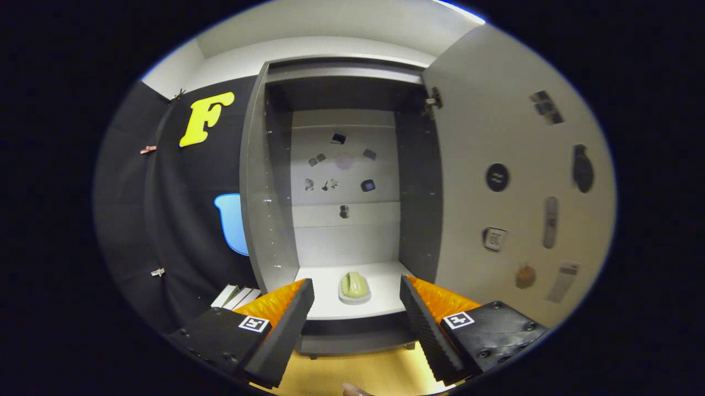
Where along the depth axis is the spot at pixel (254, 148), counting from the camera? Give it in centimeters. 25.8 centimeters.
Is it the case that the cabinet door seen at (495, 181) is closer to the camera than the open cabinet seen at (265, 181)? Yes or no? Yes.
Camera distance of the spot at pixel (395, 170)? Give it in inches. 22.6 inches.
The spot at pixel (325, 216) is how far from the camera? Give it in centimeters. 55.6 centimeters.
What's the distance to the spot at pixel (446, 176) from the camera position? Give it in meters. 0.300 meters.
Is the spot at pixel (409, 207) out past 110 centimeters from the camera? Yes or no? No.
